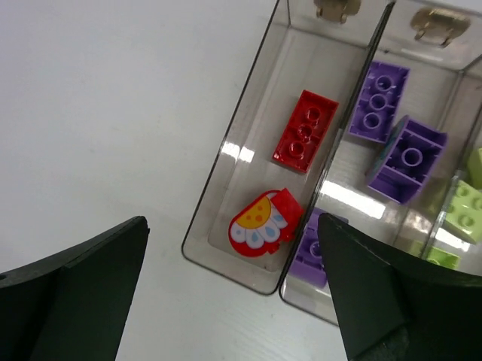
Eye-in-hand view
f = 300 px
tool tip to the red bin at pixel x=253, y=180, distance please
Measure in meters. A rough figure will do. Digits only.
0.13
